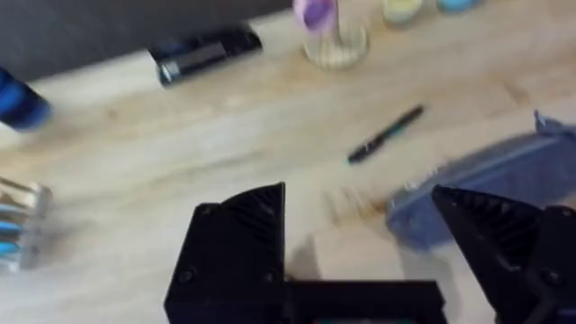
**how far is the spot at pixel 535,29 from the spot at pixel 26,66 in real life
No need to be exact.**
1271 mm

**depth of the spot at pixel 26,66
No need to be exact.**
996 mm

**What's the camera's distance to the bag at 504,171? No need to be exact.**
316 mm

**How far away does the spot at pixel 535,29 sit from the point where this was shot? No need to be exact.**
489 mm

